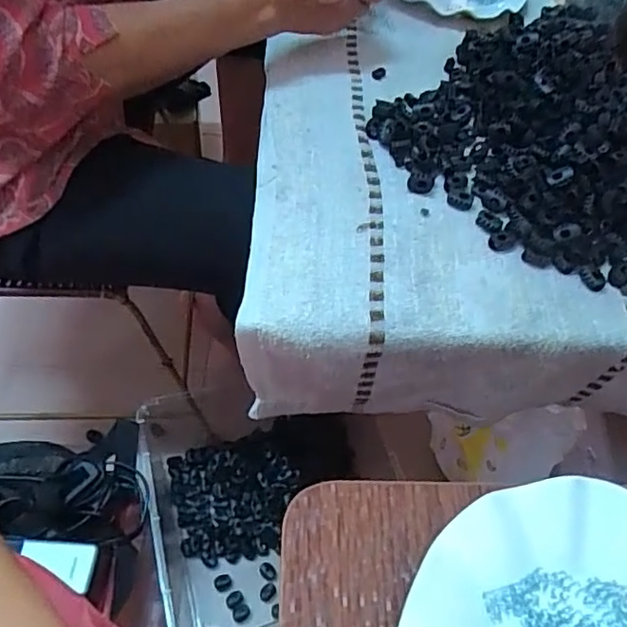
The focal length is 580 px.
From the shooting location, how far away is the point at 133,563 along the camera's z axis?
634 mm

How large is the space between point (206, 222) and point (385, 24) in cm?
31.0

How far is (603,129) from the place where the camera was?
0.469m

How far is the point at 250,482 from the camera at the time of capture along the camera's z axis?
807 millimetres

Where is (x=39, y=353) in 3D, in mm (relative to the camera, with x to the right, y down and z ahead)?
(-421, 61, 924)

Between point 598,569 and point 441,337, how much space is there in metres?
0.174

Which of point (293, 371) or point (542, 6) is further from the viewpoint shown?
point (542, 6)

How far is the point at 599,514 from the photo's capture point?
0.973 ft

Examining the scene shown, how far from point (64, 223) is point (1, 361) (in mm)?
490

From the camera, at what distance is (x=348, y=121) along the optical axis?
52.8 cm

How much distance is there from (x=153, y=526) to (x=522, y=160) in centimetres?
53.1

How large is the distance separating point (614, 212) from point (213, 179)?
0.335 m

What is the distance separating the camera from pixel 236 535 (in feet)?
2.517

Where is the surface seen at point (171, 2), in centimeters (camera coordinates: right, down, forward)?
(-11.3, -24.8, 46.8)

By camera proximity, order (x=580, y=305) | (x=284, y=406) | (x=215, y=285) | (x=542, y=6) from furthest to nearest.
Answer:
(x=542, y=6) > (x=215, y=285) > (x=284, y=406) > (x=580, y=305)

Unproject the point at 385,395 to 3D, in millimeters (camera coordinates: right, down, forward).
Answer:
(60, 67, 481)

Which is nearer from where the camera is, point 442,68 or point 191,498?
point 442,68

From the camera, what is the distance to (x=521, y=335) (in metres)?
0.415

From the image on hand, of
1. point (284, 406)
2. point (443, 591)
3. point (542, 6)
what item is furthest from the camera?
point (542, 6)

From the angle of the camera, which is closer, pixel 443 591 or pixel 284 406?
pixel 443 591

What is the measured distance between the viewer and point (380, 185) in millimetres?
492

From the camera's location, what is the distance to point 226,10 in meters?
0.487

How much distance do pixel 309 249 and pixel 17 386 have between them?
0.649m
